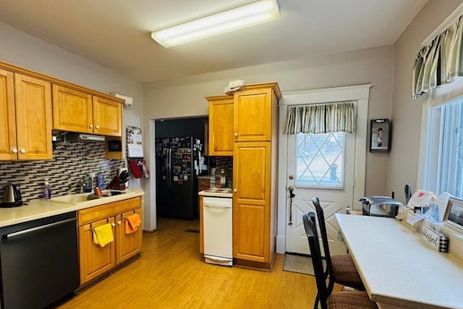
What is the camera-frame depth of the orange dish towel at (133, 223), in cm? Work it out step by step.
Opposite edges: (132, 213), (132, 233)
Actual span across the view ~ 24.0 cm
Apparent span = 233 - 213 = 20 px
Focal length ~ 230 px
Distance = focal length * actual span / apparent span = 230 * 24.0 / 20 = 276.0 cm
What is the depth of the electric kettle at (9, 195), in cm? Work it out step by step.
Opposite edges: (0, 203), (23, 203)
Actual span across the view ~ 22.0 cm
Apparent span = 23 - 0 = 23 px
Distance = focal length * actual span / apparent span = 230 * 22.0 / 23 = 220.0 cm
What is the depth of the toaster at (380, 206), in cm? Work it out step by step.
Opposite edges: (359, 200), (401, 203)
Actual span across the view ~ 38.7 cm
Apparent span = sqrt((401 - 359)**2 + (203 - 200)**2) = 42 px
Distance = focal length * actual span / apparent span = 230 * 38.7 / 42 = 211.9 cm
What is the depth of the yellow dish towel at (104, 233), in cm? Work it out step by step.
Opposite edges: (103, 224), (102, 247)
Actual span across the view ~ 24.6 cm
Apparent span = sqrt((103 - 102)**2 + (247 - 224)**2) = 23 px
Distance = focal length * actual span / apparent span = 230 * 24.6 / 23 = 246.0 cm
